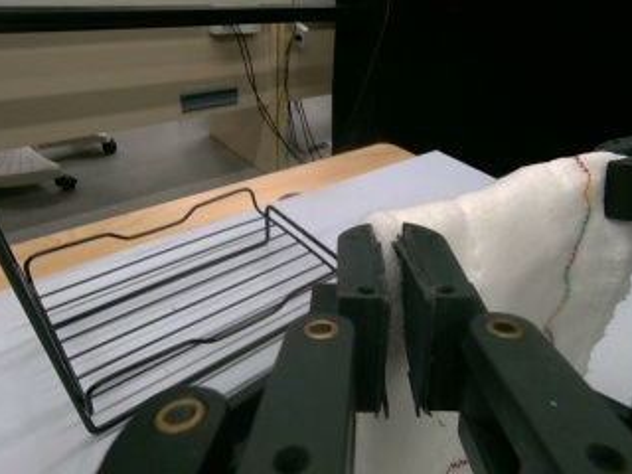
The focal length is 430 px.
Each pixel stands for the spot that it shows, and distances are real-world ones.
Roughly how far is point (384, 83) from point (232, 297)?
50.22 inches

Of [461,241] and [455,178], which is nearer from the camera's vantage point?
[461,241]

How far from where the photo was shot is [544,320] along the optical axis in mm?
161

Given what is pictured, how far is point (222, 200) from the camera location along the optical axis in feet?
1.764

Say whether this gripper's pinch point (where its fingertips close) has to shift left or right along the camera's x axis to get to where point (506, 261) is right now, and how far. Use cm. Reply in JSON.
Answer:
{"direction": "right", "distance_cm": 4.4}

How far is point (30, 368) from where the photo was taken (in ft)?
1.003

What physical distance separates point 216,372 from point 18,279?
5.85 inches

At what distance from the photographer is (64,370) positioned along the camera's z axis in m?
0.232

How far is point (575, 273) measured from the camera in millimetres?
160

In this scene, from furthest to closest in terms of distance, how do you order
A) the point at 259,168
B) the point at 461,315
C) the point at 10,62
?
the point at 259,168 > the point at 10,62 > the point at 461,315

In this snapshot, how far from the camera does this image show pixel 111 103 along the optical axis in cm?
133.9

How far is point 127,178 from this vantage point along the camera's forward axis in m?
1.786

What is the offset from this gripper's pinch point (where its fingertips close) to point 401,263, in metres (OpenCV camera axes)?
(0.001, -0.002, -0.023)

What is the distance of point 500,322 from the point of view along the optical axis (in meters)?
0.070

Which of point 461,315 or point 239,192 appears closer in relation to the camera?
point 461,315

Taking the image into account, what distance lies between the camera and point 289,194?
0.558 metres

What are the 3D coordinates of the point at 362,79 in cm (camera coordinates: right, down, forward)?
(15.8, -53.1, 144.1)

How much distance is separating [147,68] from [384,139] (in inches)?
32.71

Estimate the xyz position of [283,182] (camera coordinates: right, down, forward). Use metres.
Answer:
(-0.043, -0.073, 0.584)

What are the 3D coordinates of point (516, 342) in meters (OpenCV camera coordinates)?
(0.031, 0.016, 0.064)

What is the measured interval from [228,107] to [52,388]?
140.8 centimetres

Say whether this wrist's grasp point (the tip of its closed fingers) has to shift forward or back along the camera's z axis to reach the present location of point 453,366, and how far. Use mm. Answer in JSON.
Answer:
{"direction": "back", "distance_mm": 36}

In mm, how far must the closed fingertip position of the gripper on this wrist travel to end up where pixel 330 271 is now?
293

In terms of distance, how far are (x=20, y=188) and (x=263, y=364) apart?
5.730 ft

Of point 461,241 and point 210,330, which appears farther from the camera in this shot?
point 210,330

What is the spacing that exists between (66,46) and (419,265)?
141.5 centimetres

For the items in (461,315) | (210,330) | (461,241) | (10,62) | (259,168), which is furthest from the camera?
(259,168)
